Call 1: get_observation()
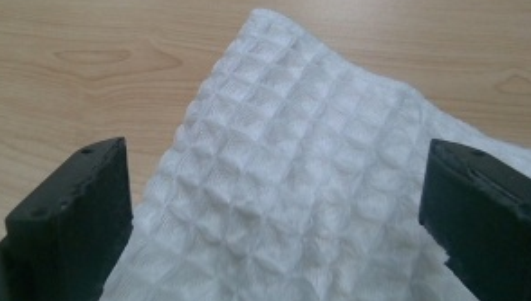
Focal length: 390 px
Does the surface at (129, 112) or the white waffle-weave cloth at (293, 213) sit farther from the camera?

It's the surface at (129, 112).

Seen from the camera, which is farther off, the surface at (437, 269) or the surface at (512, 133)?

The surface at (512, 133) is further.

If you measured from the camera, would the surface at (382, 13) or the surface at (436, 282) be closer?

The surface at (436, 282) is in front.

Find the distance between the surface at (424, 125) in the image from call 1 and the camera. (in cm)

15.7 centimeters.

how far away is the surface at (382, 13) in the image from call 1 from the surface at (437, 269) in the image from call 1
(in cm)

13.0 centimeters

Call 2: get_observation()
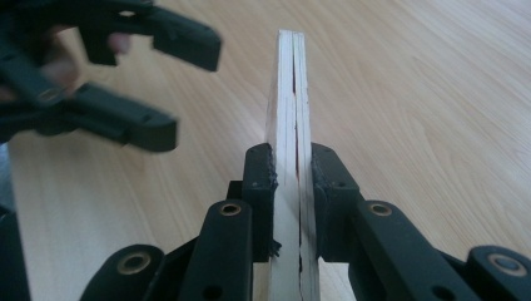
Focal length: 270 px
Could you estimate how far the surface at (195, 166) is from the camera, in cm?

23.1 centimeters, roughly.

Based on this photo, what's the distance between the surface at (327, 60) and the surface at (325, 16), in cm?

Best guess: 6.9 centimeters.

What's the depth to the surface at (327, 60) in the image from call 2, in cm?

The depth is 28.2 centimeters.

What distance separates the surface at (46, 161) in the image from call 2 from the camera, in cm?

Its depth is about 23.5 centimeters.

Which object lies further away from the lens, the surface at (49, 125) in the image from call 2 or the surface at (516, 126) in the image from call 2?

Farther: the surface at (516, 126) in the image from call 2

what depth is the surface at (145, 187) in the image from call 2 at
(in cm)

Roughly 22.3 centimeters.

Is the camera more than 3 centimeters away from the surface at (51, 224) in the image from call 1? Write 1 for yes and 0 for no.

1

